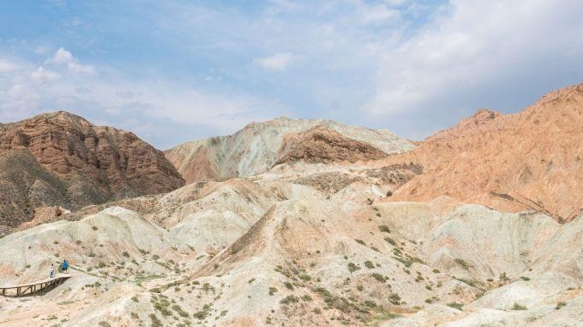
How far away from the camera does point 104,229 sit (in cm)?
6070

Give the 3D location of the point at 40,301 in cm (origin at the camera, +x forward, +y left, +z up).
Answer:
(4046, 2008, -1103)

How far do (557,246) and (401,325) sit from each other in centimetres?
2821

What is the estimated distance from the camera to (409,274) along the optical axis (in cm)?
4397

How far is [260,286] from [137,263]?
1123 inches

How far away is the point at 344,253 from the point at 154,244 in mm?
29135

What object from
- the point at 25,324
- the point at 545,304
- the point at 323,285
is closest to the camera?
the point at 545,304

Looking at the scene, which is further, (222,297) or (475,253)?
(475,253)

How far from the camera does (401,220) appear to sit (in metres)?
58.4

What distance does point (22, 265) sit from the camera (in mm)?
50843

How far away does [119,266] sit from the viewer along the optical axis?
5615 cm

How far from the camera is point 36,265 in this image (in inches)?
1981

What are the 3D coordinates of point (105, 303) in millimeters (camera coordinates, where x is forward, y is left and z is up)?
(32209, 11643, -8724)

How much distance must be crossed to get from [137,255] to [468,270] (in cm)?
3477

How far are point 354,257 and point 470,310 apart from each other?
52.1 feet

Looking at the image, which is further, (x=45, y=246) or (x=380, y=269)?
(x=45, y=246)

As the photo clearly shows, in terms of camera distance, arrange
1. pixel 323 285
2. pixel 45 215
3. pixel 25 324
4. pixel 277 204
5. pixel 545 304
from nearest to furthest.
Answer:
pixel 545 304 < pixel 25 324 < pixel 323 285 < pixel 277 204 < pixel 45 215

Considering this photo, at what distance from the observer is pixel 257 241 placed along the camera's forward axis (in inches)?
1702

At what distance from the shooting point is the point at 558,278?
43.3 m

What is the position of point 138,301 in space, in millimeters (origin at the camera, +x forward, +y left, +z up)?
(30469, 9004, -8009)

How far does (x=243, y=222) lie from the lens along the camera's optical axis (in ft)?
254

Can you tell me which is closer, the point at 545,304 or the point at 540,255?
the point at 545,304

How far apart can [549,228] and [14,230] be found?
6568 centimetres
